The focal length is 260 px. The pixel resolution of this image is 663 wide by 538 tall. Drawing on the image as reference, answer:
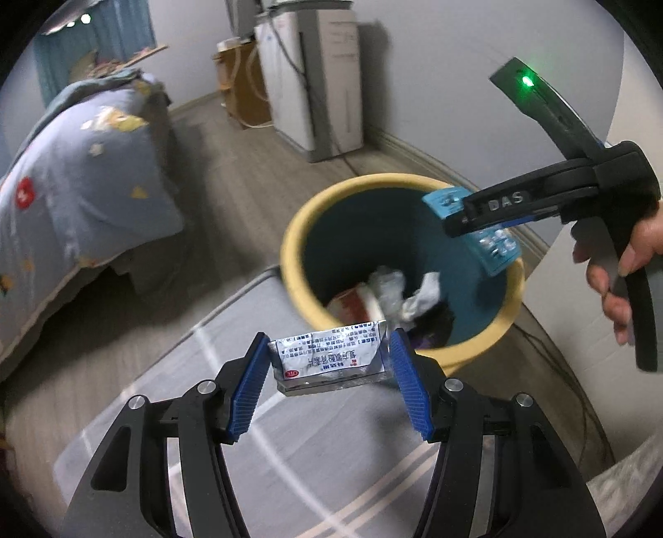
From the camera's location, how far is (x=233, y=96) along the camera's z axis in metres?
1.020

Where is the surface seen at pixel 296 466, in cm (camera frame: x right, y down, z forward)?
(-2.9, 15.8, 16.4)

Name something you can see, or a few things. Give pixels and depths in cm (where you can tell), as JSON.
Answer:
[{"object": "grey checked rug", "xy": [257, 414]}, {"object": "bed", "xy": [83, 198]}, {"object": "grey checked mat", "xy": [257, 434], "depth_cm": 18.1}, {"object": "white appliance", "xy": [306, 78], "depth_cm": 61.0}]

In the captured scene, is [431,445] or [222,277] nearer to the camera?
[431,445]

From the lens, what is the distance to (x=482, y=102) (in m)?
0.436

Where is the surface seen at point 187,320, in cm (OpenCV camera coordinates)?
(-33.5, 10.8, 51.6)

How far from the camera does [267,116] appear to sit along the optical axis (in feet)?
3.878

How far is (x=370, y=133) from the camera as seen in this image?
2.899 feet

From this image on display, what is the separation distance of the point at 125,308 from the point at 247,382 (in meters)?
0.729

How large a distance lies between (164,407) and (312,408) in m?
0.150

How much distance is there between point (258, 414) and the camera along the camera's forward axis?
19.2cm

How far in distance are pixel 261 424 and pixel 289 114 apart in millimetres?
954

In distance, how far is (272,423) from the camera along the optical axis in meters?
0.187

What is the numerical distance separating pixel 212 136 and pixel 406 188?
1.387m

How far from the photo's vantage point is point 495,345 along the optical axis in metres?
0.424

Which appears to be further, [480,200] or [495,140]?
[495,140]

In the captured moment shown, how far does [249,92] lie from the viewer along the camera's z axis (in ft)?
3.394
